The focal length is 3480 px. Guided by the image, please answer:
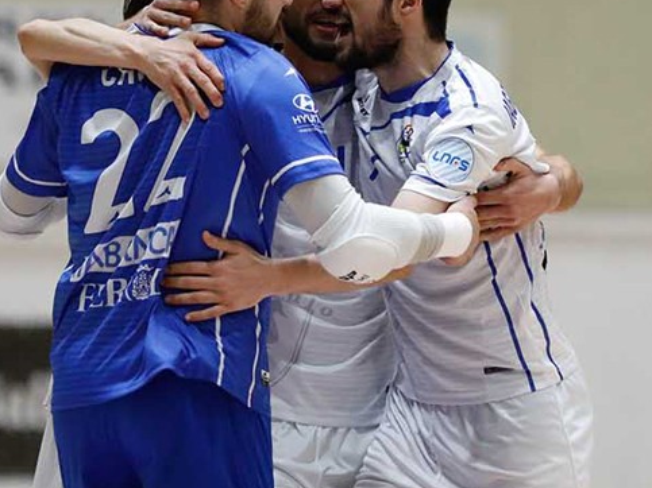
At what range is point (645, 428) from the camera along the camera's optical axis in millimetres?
20149

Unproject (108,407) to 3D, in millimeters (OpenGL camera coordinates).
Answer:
(-436, -329, -6984)

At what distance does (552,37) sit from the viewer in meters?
20.3

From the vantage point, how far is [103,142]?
7096mm

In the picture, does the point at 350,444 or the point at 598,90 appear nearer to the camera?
the point at 350,444

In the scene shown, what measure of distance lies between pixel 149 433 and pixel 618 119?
13.6 metres

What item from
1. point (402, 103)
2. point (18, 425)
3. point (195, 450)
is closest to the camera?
point (195, 450)

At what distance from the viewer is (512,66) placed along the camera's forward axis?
2017cm

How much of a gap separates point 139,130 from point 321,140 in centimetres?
37

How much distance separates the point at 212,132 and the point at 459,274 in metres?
1.44

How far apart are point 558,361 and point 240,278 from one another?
179cm

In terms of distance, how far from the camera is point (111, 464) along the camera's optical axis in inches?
278

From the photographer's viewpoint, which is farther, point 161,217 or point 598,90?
point 598,90

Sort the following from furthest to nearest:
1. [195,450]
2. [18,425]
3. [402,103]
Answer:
[18,425], [402,103], [195,450]

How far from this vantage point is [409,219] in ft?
23.4

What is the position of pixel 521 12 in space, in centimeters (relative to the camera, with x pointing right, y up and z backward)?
(114, 134, -2020)

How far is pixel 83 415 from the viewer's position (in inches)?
278

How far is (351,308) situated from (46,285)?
11.2 m

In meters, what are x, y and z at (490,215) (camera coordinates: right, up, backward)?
(0.38, 0.07, -8.01)

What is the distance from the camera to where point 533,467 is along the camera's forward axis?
8.34 meters

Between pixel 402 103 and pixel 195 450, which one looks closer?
pixel 195 450

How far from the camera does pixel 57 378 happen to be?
23.5 ft

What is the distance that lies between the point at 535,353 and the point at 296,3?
3.50ft
